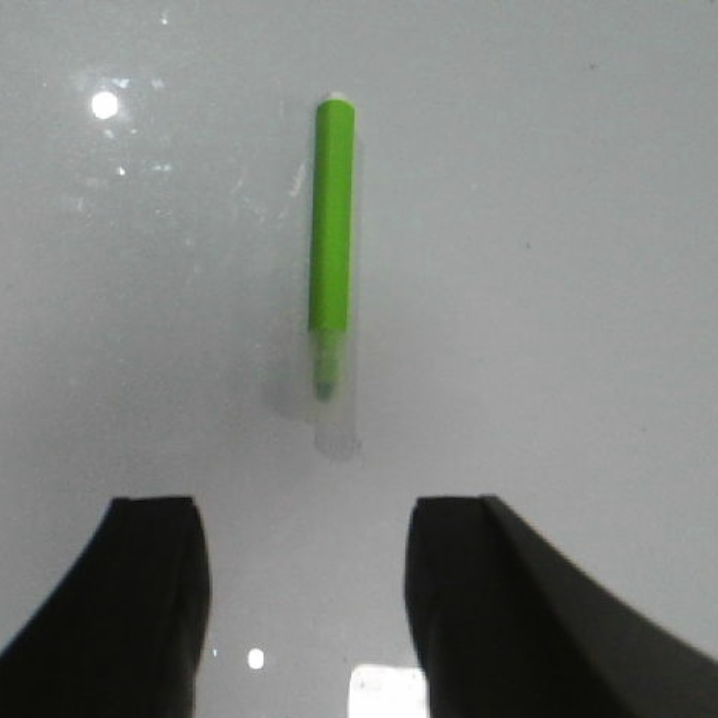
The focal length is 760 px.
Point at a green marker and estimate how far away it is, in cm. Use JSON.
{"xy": [335, 114], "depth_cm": 30.5}
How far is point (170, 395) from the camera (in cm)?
29.8
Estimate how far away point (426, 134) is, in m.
0.318
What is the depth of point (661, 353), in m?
0.299
